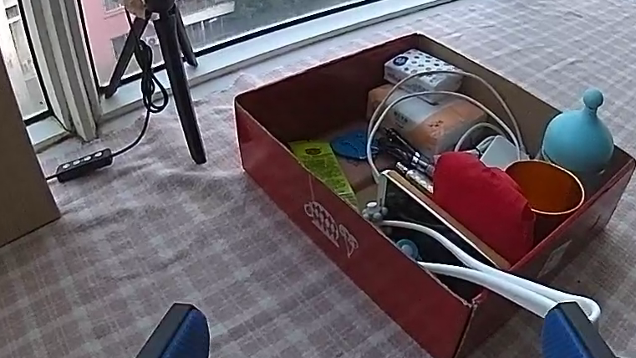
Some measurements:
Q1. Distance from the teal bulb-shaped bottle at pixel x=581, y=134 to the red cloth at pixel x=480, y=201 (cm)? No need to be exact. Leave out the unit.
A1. 12

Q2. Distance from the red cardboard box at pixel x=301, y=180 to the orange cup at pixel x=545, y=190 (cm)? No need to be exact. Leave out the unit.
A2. 21

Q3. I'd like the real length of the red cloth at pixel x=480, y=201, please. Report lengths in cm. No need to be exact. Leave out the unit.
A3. 10

